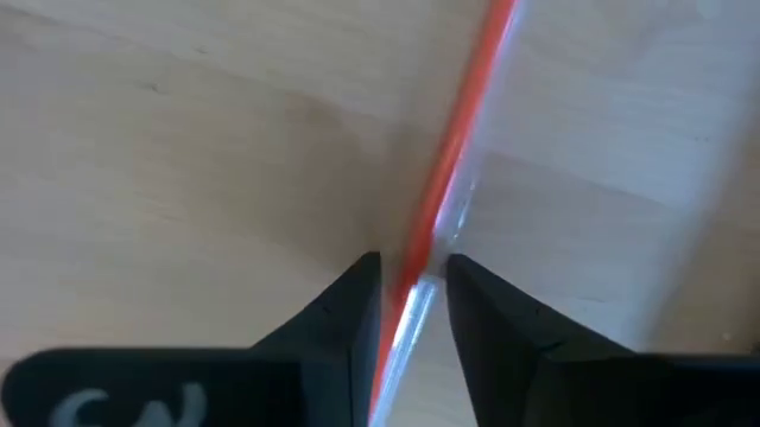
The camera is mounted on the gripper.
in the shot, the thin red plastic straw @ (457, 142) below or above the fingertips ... Above.
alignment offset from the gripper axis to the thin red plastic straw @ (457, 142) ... Right: 1.1 centimetres, up: 3.6 centimetres.
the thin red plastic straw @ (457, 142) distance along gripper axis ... 0.8 centimetres.
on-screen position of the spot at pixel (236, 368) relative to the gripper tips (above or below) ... Below.
